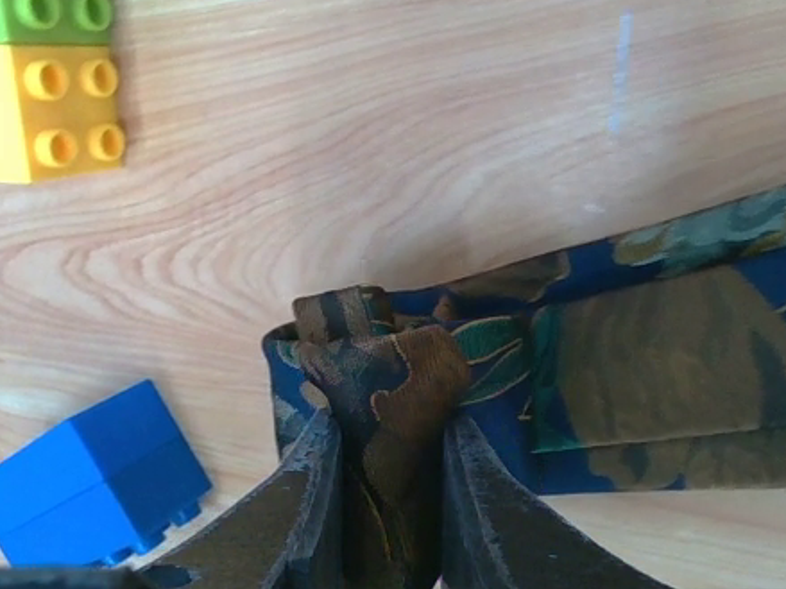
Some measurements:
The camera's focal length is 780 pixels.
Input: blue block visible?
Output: yes
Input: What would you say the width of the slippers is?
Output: The camera can't see the slippers from here.
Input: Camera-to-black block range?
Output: This photo doesn't show any black block.
